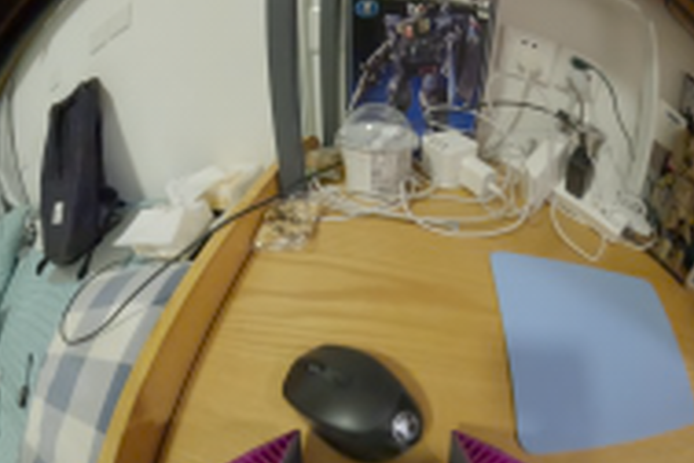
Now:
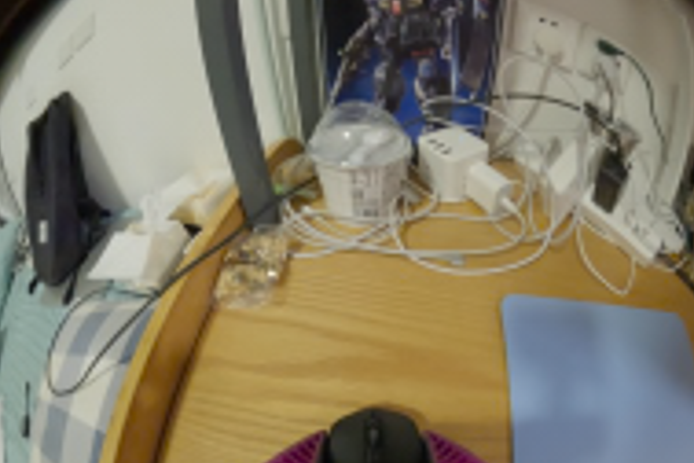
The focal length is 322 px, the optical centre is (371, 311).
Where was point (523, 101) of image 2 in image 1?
[508, 108]
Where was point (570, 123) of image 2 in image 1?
[544, 125]
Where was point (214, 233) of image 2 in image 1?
[257, 195]
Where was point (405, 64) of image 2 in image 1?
[413, 78]
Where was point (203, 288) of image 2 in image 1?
[245, 236]
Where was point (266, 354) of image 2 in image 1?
[300, 285]
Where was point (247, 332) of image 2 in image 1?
[283, 270]
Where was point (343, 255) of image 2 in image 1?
[362, 220]
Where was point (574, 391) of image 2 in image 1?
[555, 320]
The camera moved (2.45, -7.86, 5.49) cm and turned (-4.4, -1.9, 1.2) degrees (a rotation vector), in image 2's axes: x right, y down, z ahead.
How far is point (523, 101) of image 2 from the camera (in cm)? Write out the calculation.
Same point in image 1: (508, 108)
Lens distortion: too large to triangulate
Depth ≈ 32.9 cm
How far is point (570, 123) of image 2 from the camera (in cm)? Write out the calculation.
Same point in image 1: (544, 125)
Lens distortion: too large to triangulate
Depth ≈ 32.9 cm
